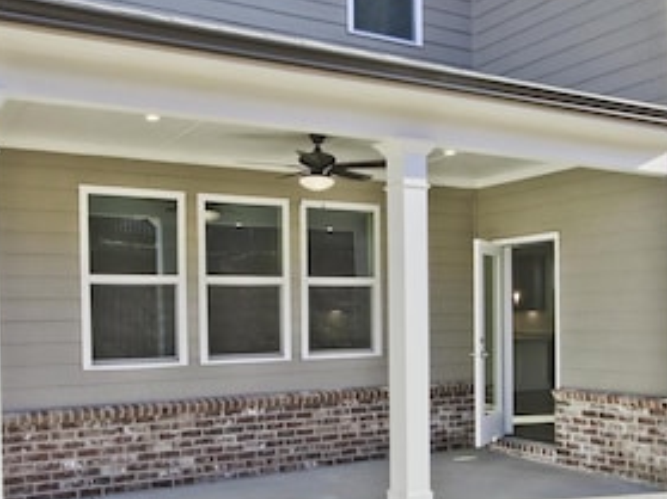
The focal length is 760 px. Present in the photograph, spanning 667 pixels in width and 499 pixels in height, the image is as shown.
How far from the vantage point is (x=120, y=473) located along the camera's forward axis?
6547mm

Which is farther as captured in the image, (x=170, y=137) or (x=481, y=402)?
(x=481, y=402)

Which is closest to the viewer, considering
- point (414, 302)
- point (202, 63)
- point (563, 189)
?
point (202, 63)

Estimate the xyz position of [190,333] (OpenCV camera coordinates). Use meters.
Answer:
(-1.36, 0.80, 7.09)

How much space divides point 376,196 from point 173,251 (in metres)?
2.35

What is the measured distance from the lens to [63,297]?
255 inches

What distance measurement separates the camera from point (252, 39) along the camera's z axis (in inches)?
176

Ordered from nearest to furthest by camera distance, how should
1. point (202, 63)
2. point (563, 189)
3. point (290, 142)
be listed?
1. point (202, 63)
2. point (290, 142)
3. point (563, 189)

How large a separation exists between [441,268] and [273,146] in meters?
2.82

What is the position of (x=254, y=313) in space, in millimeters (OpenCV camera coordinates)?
(-792, 654, 7531)

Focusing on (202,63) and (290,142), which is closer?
(202,63)

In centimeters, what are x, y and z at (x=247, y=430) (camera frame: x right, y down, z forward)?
(-84, 177, 722)

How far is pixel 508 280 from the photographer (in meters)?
8.74

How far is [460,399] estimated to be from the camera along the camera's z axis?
336 inches

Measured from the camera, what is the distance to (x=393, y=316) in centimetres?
541

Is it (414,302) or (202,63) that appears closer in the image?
(202,63)

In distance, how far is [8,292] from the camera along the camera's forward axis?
20.5 ft

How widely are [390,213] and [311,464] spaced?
327 cm

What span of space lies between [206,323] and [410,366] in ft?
8.44

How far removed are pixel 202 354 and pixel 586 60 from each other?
4.79 m

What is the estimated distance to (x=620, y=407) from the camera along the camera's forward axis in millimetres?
7134

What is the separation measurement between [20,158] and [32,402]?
6.75 ft

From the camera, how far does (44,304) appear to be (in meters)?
6.38
